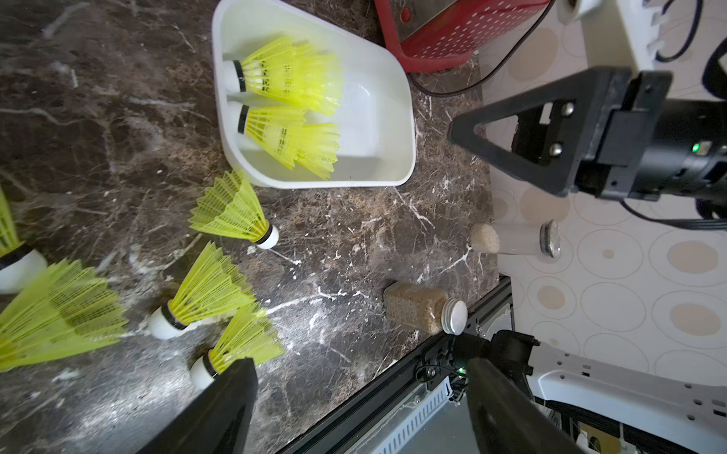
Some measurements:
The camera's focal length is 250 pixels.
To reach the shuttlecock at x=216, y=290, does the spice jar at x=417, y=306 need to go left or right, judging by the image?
Left.
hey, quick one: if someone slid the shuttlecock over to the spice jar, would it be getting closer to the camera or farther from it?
Farther.
